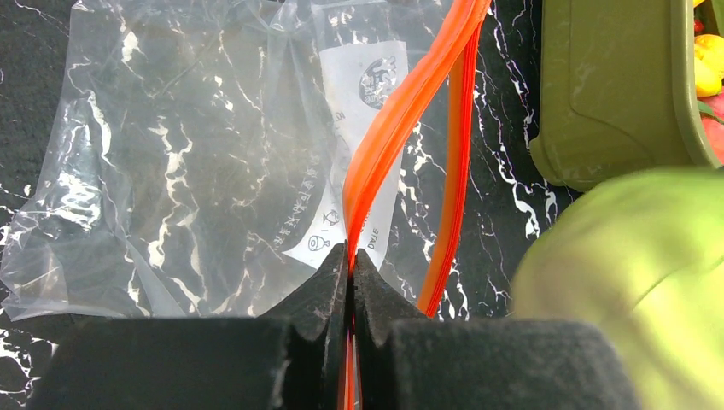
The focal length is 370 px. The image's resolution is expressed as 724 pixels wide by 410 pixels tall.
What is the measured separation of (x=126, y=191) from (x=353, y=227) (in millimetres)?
230

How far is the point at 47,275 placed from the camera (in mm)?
251

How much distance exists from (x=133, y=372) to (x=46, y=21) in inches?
13.28

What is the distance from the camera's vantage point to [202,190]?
293mm

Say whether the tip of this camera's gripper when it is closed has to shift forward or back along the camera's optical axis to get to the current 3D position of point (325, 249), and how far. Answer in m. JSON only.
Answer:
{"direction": "forward", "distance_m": 0.179}

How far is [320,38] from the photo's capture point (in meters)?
0.339

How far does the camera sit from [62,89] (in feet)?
0.856

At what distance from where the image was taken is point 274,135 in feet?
1.042

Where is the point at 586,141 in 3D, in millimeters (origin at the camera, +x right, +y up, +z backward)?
(226, 66, -358)

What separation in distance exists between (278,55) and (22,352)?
289 mm

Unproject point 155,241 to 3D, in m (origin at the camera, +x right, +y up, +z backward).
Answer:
(-0.151, -0.025, -0.278)

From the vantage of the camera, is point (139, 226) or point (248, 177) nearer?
point (139, 226)

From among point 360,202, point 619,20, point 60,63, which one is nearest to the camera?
point 360,202

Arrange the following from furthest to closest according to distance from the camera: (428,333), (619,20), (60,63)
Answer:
(619,20) > (60,63) > (428,333)

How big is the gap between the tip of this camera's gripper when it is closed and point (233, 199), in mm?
183

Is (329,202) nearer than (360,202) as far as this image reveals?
No

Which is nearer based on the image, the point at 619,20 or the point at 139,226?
the point at 139,226

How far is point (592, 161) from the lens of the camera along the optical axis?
36.0 cm

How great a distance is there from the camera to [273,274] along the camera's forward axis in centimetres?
31.0

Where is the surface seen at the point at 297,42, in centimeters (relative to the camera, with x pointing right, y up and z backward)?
(-5.2, 14.9, -33.0)

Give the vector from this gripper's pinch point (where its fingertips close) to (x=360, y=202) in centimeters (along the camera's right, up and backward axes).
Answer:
(0.4, 2.1, 3.4)

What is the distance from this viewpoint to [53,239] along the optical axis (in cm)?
25.4

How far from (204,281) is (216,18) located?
216 mm

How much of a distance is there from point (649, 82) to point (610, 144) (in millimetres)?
60

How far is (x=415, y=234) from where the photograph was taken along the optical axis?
365 mm

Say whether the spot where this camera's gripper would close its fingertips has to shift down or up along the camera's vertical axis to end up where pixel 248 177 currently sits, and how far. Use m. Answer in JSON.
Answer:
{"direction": "up", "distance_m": 0.045}

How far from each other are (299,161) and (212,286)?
126 millimetres
